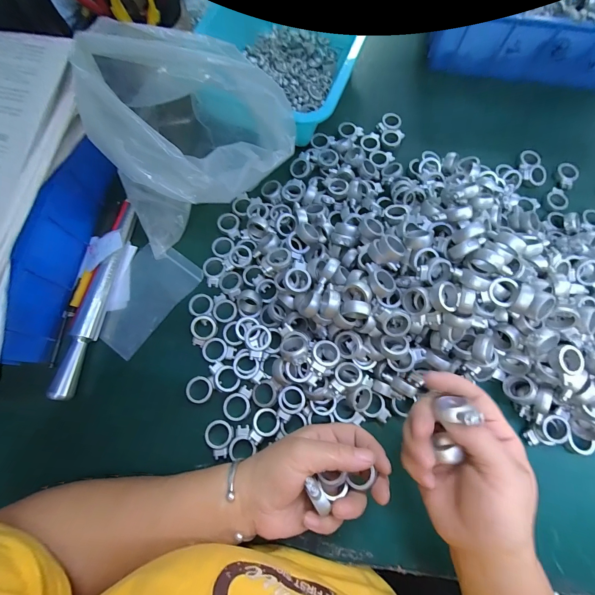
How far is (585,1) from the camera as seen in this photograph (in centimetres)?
45.5

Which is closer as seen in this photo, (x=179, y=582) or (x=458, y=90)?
(x=179, y=582)

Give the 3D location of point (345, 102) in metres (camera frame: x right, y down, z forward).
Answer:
(0.069, -0.281, 0.451)

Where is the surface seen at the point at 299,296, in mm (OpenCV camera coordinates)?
(2, -1, 314)

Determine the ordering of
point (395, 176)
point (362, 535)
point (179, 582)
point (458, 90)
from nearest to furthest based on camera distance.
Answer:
point (179, 582) → point (362, 535) → point (395, 176) → point (458, 90)

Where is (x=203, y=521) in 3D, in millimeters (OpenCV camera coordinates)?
(-71, 168, 235)

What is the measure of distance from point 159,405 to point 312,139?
367 mm

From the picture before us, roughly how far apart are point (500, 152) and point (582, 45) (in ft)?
0.544

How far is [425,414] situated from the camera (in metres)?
0.229

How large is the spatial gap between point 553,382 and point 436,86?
17.25 inches

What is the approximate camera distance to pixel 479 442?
209 mm

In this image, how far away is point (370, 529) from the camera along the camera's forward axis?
285 mm

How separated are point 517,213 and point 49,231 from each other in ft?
1.637

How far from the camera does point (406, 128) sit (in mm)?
433

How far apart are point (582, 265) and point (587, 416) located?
0.146m

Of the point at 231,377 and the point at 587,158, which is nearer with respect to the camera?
the point at 231,377

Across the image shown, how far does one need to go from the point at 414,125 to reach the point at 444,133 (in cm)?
4.3

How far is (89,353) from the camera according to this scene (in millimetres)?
330

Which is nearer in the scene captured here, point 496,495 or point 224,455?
point 496,495

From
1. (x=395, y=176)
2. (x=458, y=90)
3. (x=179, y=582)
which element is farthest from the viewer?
(x=458, y=90)

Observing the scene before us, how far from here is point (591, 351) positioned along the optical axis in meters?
0.282

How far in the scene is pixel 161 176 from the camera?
0.856 ft

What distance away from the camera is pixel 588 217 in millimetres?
389
